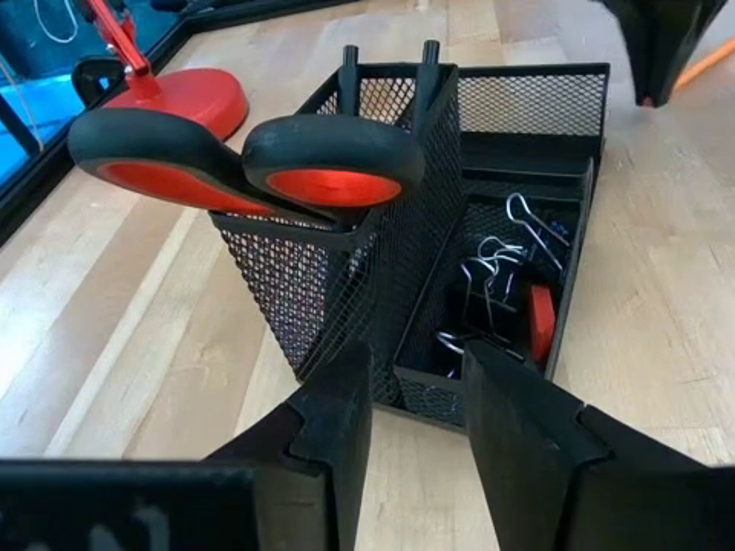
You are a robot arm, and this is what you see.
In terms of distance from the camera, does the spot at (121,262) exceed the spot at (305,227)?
yep
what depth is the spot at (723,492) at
approx. 38 mm
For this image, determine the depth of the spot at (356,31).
approx. 533 mm
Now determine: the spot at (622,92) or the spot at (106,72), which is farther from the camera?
the spot at (106,72)
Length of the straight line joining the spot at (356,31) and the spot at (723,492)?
approx. 570 mm
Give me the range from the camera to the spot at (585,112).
approx. 289 mm
